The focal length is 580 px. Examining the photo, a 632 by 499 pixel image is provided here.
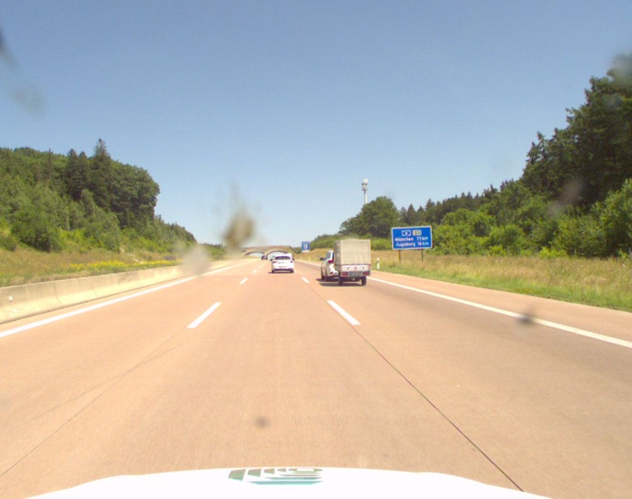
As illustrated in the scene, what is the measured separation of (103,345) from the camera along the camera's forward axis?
9652 millimetres

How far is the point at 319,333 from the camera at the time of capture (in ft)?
35.9

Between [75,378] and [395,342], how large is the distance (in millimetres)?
5158

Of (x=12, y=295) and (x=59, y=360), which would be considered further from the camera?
(x=12, y=295)

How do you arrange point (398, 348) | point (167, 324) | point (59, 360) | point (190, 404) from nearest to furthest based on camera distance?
point (190, 404) < point (59, 360) < point (398, 348) < point (167, 324)

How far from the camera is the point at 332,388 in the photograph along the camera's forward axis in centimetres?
650

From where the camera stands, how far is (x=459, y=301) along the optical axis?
17.8m

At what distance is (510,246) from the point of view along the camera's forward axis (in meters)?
69.0

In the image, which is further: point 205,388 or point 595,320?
point 595,320

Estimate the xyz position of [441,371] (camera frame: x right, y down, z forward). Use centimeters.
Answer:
(152, 151, 740)

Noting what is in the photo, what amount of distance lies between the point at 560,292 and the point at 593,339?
1061 cm

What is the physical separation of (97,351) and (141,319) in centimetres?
448

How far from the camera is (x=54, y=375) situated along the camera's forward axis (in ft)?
23.8

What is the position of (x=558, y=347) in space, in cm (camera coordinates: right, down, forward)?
(369, 149, 933)

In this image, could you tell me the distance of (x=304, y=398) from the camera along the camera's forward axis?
6.05m

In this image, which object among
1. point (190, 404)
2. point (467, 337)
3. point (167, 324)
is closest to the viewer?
point (190, 404)

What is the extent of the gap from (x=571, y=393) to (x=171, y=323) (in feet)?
28.3

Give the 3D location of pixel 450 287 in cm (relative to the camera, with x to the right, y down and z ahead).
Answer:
(530, 156, 2397)

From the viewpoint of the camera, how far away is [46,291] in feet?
52.8

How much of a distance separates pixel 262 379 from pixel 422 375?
1952mm

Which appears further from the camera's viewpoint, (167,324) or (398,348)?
(167,324)

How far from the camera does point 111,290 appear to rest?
22201 millimetres

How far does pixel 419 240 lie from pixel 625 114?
39357mm
